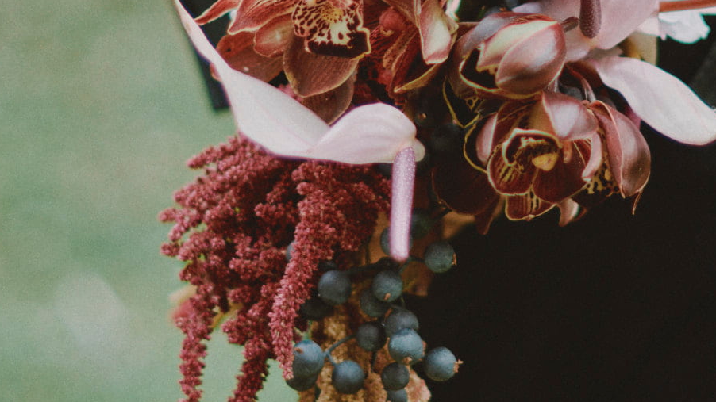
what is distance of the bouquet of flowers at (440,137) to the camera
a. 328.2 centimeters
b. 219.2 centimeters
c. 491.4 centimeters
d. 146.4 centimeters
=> d.
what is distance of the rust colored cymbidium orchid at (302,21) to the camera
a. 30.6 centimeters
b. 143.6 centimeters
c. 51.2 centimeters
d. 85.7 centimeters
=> b.
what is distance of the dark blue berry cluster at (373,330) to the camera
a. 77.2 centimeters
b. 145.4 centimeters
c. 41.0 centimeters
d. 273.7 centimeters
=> b.
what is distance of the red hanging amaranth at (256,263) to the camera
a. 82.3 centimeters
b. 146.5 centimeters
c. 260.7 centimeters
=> b.
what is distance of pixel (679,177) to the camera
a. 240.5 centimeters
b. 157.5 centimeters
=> b.
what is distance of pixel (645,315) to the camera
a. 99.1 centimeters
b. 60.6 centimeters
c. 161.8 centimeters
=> c.
